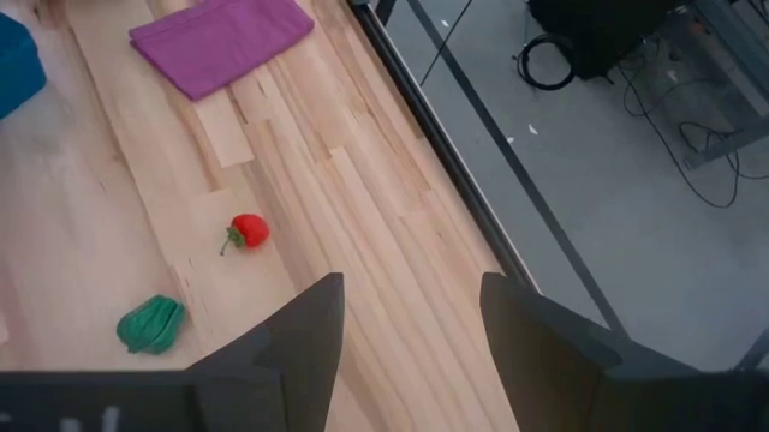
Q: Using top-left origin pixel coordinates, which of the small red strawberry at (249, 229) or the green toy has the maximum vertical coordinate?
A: the green toy
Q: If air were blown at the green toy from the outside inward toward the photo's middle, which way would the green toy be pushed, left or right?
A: right
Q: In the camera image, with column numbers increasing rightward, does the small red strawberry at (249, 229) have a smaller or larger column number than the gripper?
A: smaller
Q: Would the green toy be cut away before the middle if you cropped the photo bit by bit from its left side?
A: yes
